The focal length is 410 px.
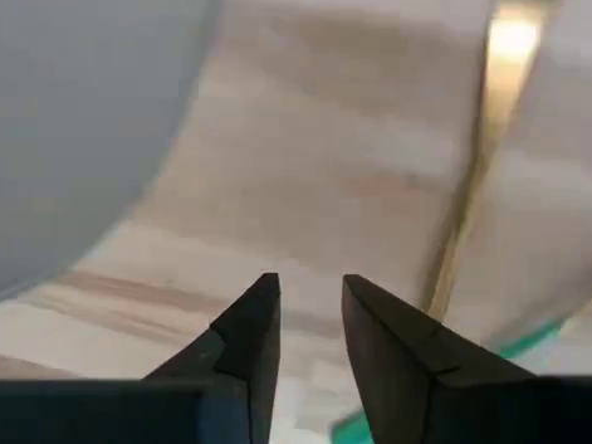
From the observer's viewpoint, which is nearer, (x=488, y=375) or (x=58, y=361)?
(x=488, y=375)

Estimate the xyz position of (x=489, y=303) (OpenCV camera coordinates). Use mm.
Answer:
(76, 32, 163)

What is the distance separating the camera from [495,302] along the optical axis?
6.41 inches

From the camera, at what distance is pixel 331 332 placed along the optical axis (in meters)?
0.18

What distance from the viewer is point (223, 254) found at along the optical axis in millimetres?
163

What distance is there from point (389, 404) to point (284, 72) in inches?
3.96

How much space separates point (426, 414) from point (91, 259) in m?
0.15

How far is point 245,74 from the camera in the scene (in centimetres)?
13.2

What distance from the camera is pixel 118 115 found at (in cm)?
14.1

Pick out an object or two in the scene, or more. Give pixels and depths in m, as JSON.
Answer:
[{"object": "gold utensil handle", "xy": [490, 133], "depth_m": 0.135}]

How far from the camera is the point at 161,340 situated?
0.608ft

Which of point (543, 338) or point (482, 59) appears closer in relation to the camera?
point (482, 59)

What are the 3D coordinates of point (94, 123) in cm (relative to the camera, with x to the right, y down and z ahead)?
(-7.2, -3.5, 14.3)

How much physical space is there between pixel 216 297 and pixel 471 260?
0.10 m

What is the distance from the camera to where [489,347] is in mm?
173

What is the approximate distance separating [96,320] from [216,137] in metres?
0.11

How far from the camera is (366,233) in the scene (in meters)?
0.15

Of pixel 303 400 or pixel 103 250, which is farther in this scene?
pixel 303 400
